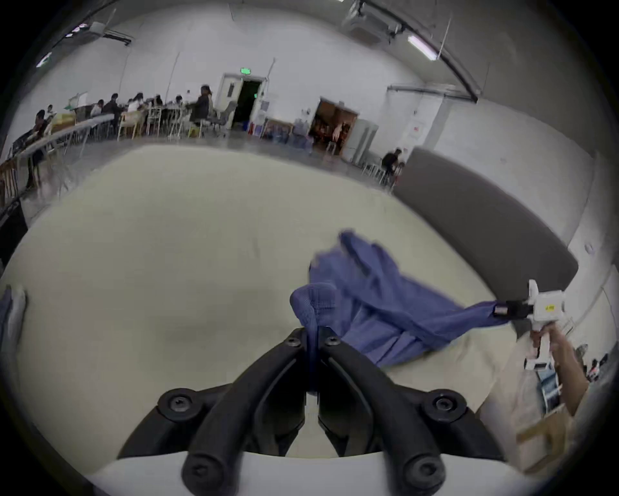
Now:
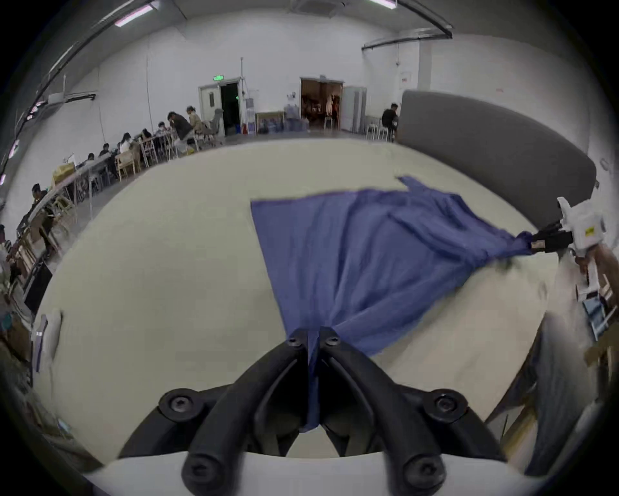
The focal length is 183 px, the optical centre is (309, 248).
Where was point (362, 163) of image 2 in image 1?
[355, 215]
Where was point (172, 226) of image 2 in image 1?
[149, 243]
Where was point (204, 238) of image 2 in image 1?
[180, 275]
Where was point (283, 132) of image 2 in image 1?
[286, 144]
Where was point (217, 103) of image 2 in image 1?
[235, 95]
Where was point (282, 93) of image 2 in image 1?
[298, 106]
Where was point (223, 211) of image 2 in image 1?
[205, 244]
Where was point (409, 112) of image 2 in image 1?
[413, 172]
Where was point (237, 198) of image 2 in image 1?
[222, 229]
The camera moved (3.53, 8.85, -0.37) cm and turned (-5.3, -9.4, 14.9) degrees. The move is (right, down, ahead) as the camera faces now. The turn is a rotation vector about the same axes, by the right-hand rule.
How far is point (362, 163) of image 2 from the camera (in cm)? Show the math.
In image 1: (355, 215)
Lens distortion: too large to triangulate
Depth ≈ 68.5 cm
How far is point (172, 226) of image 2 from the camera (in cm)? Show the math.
In image 1: (149, 243)
Lens distortion: too large to triangulate
Depth ≈ 33.8 cm
